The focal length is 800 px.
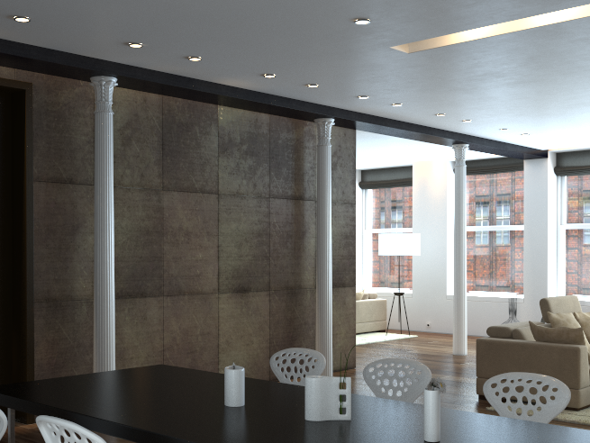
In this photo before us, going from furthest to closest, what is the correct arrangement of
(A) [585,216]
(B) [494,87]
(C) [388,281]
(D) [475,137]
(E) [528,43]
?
(C) [388,281] → (A) [585,216] → (D) [475,137] → (B) [494,87] → (E) [528,43]

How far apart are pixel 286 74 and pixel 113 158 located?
1.71 metres

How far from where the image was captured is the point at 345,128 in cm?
966

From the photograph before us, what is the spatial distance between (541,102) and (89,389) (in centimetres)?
632

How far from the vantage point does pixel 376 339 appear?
12.8 m

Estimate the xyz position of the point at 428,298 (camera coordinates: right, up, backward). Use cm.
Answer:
(234, -136, -1416)

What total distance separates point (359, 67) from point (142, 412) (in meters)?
4.34

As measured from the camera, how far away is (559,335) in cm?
729

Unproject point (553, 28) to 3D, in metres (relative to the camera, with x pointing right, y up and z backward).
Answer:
(1.82, 1.36, -5.82)

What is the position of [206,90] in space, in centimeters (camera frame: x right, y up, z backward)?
(-82, 121, -740)

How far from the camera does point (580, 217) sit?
1283 centimetres

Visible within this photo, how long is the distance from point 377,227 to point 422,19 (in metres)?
9.96

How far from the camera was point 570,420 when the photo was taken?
263 inches

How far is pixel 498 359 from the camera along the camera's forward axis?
7.56 m

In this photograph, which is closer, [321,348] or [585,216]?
[321,348]

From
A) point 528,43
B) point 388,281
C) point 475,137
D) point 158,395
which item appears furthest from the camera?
point 388,281

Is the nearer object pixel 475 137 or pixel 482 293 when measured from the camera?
pixel 475 137

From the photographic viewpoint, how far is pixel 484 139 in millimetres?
11295

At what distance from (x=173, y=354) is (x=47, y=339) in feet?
4.56

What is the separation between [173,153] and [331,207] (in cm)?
210

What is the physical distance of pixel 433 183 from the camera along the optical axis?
14.2m

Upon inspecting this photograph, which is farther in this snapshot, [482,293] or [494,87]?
[482,293]

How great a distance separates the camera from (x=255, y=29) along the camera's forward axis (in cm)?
572
